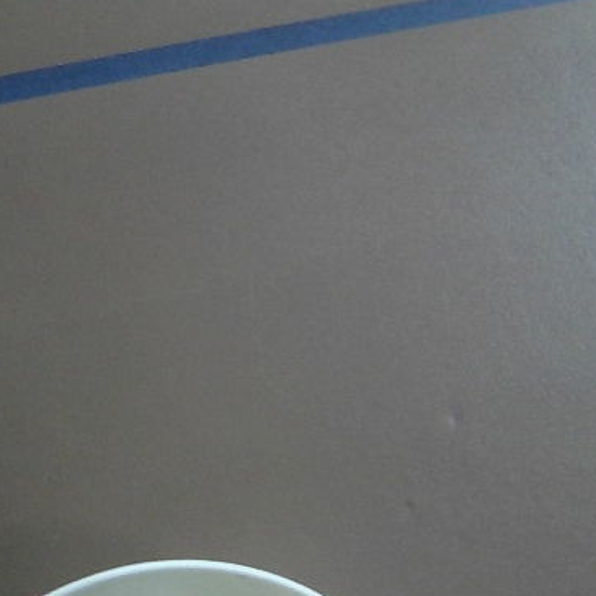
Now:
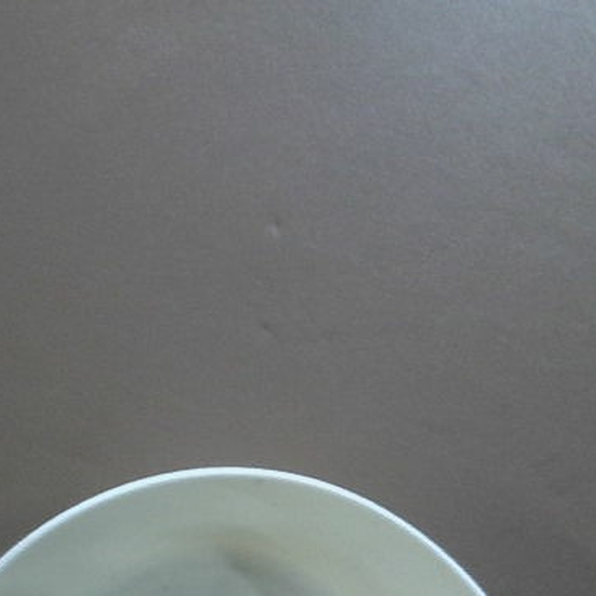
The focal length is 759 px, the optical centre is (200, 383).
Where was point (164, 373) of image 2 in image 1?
[303, 508]
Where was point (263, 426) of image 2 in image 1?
[372, 595]
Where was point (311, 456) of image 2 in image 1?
out of view
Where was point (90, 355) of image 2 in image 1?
[247, 465]
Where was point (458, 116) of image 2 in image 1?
out of view
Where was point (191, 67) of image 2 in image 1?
[434, 247]
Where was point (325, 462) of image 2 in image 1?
out of view
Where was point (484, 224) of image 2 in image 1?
out of view
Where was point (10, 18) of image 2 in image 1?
[296, 146]
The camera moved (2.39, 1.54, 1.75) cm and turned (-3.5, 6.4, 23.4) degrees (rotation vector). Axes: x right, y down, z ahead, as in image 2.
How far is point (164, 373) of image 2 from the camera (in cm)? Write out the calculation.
Match in image 1: (303, 508)
Lens distortion: small
Corrected for the turn = (303, 508) rotated by (3.5, -6.4, -23.4) degrees = (251, 428)
Disparity in x = 251 - 164 = 87 px
Pixels from centre = 251 - 200 = 51 px
Depth = (focal length * move right - pixels from centre * move ahead) / disparity = (759 * 2.39 - 51 * 1.75) / 87 = (1814.01 - 89.25) / 87 = 1724.76 / 87 = 19.8 cm
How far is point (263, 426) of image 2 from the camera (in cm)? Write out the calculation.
Match in image 1: (372, 595)
Lens distortion: small
Corrected for the turn = (372, 595) rotated by (3.5, -6.4, -23.4) degrees = (343, 477)
Disparity in x = 343 - 263 = 80 px
Pixels from centre = 343 - 200 = 143 px
Depth = (focal length * move right - pixels from centre * move ahead) / disparity = (759 * 2.39 - 143 * 1.75) / 80 = (1814.01 - 250.25) / 80 = 1563.76 / 80 = 19.5 cm
